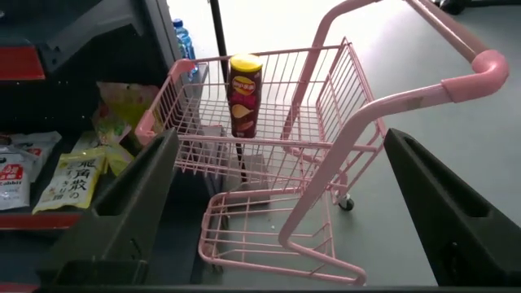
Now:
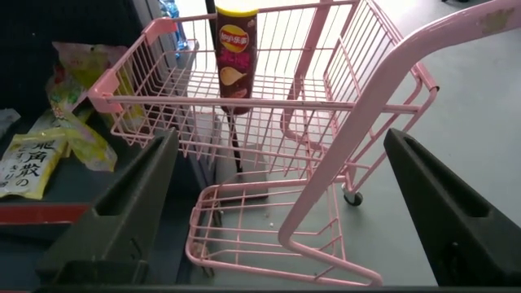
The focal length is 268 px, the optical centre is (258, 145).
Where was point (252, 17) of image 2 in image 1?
[258, 71]
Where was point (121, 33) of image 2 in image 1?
[151, 74]
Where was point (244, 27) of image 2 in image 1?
[252, 78]
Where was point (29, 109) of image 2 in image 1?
[68, 130]
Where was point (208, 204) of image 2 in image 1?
[217, 210]
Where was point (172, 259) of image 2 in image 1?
[186, 257]
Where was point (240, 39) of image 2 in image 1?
[248, 86]
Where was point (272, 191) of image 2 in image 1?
[273, 198]
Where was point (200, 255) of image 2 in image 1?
[211, 255]
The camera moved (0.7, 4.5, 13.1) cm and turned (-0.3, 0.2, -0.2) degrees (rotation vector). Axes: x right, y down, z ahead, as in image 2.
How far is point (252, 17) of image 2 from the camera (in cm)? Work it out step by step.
In image 1: (258, 71)
Lens distortion: small
Corrected for the turn = (258, 71) rotated by (0.3, -0.2, 0.2) degrees = (257, 69)
Shift in y = 69 - 17 = 52 px
Pixels from centre = 69 - 145 = -76 px
Depth = (focal length * move down - pixels from centre * move ahead) / shift = (268 * 4.5 - (-76) * 13.1) / 52 = (1206 - (-995.6)) / 52 = 2201.6 / 52 = 42.3 cm
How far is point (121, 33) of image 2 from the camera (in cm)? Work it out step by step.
In image 1: (151, 74)
Lens distortion: small
Corrected for the turn = (151, 74) rotated by (0.3, -0.2, 0.2) degrees = (150, 72)
Shift in y = 72 - 33 = 39 px
Pixels from centre = 72 - 145 = -73 px
Depth = (focal length * move down - pixels from centre * move ahead) / shift = (268 * 4.5 - (-73) * 13.1) / 39 = (1206 - (-956.3)) / 39 = 2162.3 / 39 = 55.4 cm
